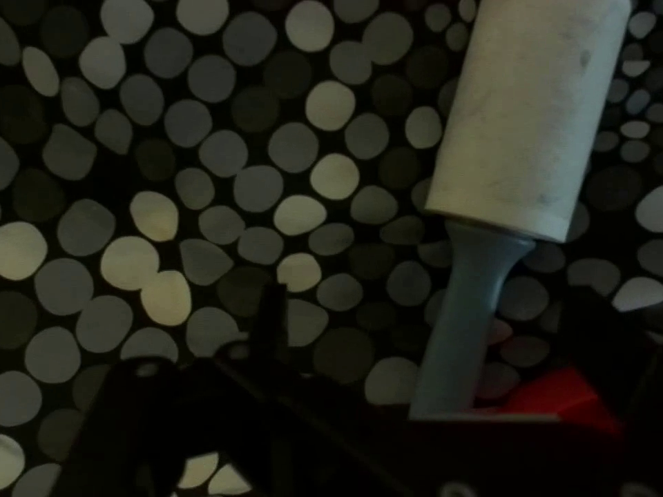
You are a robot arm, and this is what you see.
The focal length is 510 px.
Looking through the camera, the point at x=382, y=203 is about 9.7 inches away.
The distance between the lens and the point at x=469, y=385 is 9.4 inches.
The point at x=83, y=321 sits 10.2 inches from the camera.
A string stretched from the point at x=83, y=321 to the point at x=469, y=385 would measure 7.7 inches.
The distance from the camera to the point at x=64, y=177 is 9.8 inches.
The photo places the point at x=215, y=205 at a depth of 9.7 inches.
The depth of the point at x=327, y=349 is 10.3 inches.
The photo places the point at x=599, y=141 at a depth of 9.3 inches.
